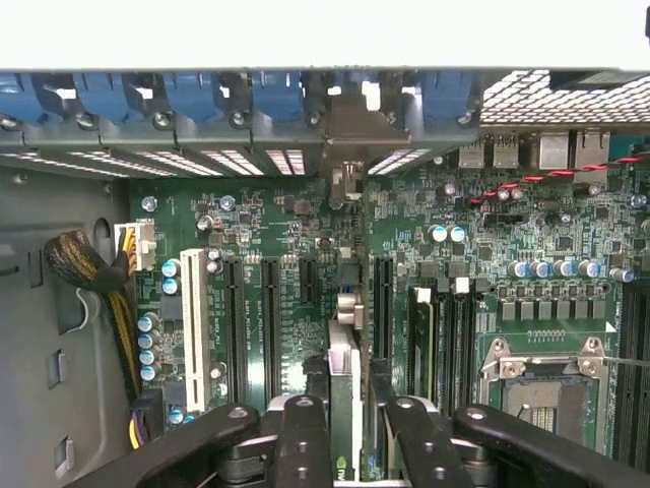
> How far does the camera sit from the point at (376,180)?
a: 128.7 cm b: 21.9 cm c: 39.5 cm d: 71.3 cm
b
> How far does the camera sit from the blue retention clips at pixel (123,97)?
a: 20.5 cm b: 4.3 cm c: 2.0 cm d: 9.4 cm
d
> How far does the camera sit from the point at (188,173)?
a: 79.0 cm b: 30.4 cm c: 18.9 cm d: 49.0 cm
c
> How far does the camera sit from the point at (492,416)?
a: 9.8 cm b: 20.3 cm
a
